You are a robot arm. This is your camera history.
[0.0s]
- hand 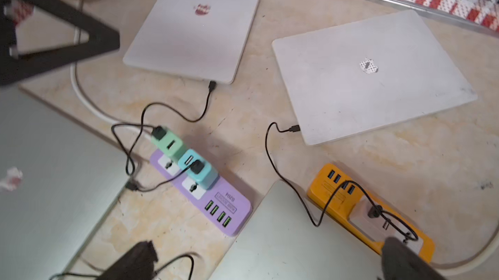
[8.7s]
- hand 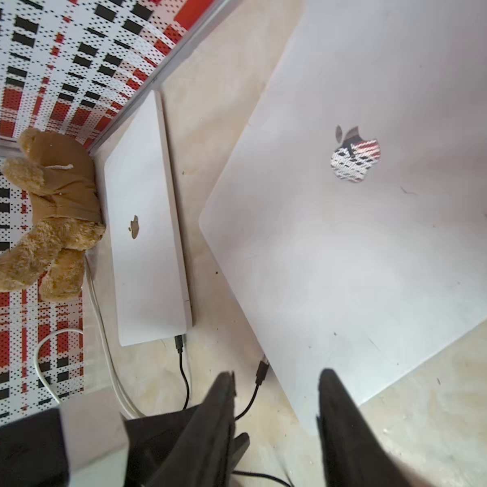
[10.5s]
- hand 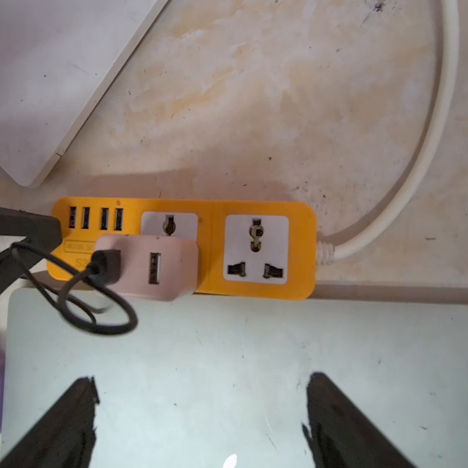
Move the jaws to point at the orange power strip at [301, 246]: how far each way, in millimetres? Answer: right 54 mm, then up 11 mm
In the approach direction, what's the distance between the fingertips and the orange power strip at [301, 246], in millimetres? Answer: 75 mm
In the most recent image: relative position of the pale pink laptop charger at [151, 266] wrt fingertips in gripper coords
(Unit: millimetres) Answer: left 20 mm, then up 19 mm, then forward 44 mm
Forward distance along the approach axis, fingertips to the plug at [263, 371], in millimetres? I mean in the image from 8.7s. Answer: 103 mm
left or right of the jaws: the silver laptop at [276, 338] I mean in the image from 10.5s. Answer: right
